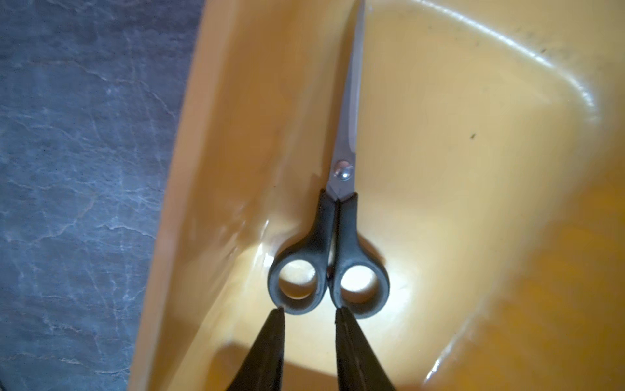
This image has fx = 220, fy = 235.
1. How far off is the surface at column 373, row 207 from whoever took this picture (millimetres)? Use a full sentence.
From the lens, the surface at column 373, row 207 is about 114 mm away.
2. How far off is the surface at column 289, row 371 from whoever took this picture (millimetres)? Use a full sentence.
From the lens, the surface at column 289, row 371 is about 143 mm away.
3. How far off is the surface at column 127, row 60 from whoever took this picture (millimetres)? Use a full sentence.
From the lens, the surface at column 127, row 60 is about 99 mm away.
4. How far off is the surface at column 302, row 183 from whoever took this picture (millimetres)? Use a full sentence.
From the lens, the surface at column 302, row 183 is about 111 mm away.
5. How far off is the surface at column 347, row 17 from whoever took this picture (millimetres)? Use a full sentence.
From the lens, the surface at column 347, row 17 is about 91 mm away.
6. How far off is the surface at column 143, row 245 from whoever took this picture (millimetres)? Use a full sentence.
From the lens, the surface at column 143, row 245 is about 123 mm away.
